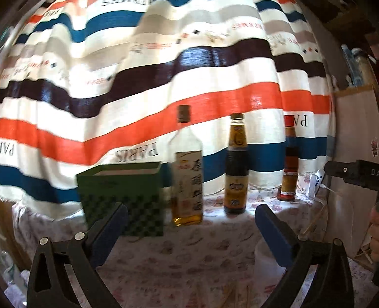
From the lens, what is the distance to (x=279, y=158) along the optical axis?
0.307 metres

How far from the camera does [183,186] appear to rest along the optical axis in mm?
297

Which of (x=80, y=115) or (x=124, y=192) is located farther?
(x=80, y=115)

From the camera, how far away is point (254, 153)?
0.332 meters

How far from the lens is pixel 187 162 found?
29.6cm

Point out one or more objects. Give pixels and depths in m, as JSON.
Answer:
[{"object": "striped curtain", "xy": [166, 77], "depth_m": 0.338}, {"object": "bottles", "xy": [188, 165], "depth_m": 0.297}]

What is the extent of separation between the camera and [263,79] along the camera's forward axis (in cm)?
28.6

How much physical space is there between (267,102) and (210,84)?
137mm

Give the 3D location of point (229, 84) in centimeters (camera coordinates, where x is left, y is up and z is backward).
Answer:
(-9.9, 17.5, -34.1)

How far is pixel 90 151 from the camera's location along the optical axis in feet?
1.045

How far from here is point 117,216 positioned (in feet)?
0.283

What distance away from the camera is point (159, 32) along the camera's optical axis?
0.946 feet

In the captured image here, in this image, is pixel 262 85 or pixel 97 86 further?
pixel 97 86

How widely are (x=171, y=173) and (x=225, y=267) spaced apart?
29.2 centimetres

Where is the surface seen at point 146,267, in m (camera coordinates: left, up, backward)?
(0.105, -0.278, -0.283)

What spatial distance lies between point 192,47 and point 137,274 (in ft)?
1.941

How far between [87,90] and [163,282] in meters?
0.548

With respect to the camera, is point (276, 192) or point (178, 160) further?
point (276, 192)
